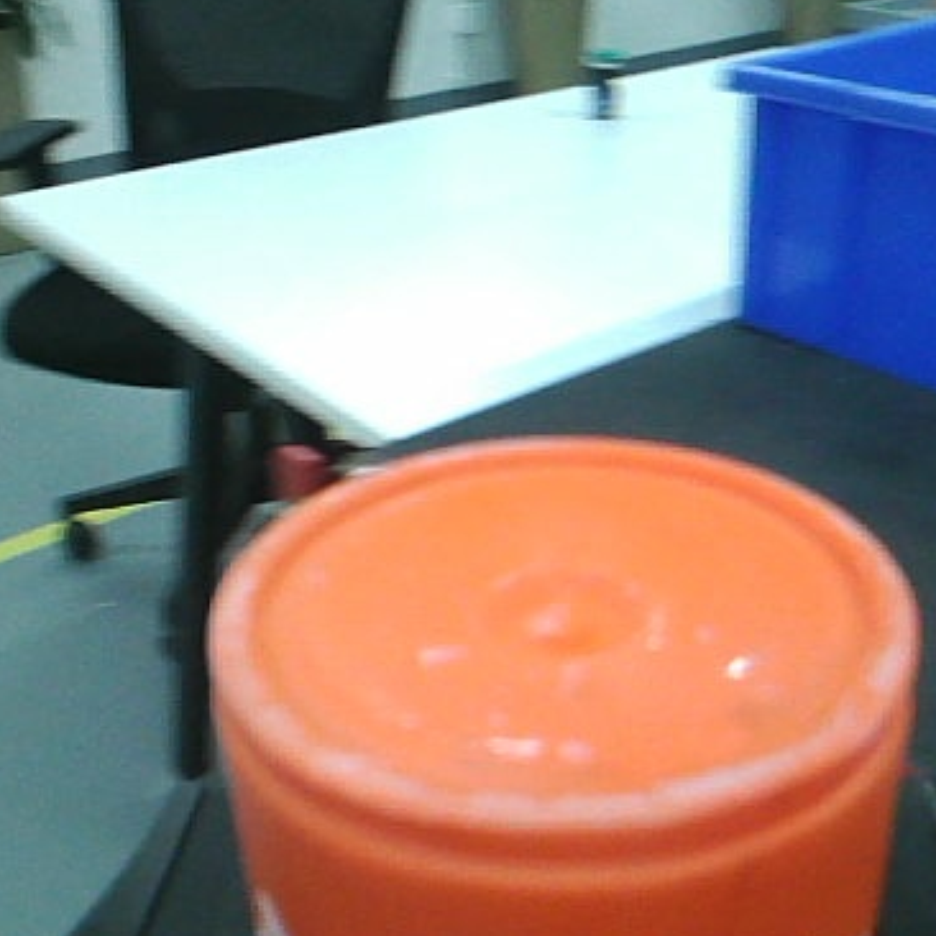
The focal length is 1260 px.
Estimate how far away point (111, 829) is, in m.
1.580
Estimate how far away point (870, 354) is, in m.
0.846
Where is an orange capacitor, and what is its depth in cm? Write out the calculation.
Position in the image: (563, 771)
Edge pixels: (231, 806), (896, 806)
Size in the image = 896 - 231 = 665 px
Physical size ~ 4.1 cm
Distance from the camera = focal length * physical size / size in the image = 1260 * 4.1 / 665 = 7.8 cm
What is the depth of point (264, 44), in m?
1.843
